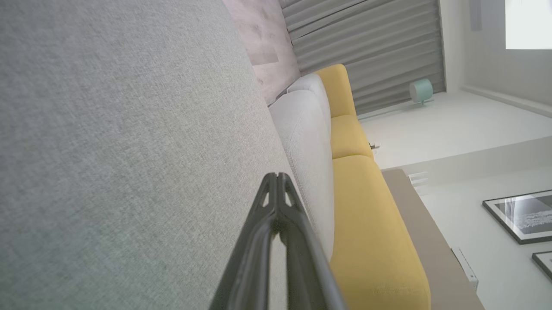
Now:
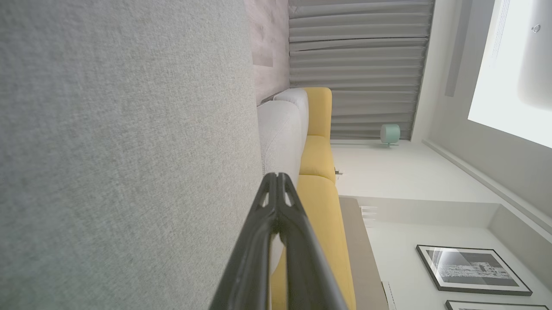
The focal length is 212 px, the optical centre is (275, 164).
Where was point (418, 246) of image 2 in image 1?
[484, 202]
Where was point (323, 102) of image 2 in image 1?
[339, 80]
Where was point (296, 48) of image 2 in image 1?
[298, 35]
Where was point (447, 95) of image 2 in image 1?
[474, 30]
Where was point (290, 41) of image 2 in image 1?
[289, 30]
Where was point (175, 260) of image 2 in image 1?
[212, 261]
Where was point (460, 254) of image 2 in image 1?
[537, 199]
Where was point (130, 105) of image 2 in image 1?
[126, 122]
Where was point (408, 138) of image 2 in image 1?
[443, 90]
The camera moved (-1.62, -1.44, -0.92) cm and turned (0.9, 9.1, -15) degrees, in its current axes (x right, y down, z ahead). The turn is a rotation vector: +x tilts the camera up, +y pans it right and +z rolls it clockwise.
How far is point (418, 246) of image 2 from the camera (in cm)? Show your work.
Match in image 1: (484, 202)
Lens distortion: too large to triangulate
Estimated depth ≈ 172.0 cm
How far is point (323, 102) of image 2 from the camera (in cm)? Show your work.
Match in image 1: (339, 80)
Lens distortion: small
Without the rotation = (339, 80) rotated by (-0.9, -9.1, 15) degrees = (322, 101)
Parallax in x = 322 - 323 = -1 px, too small to triangulate
Estimated depth ≈ 276.2 cm
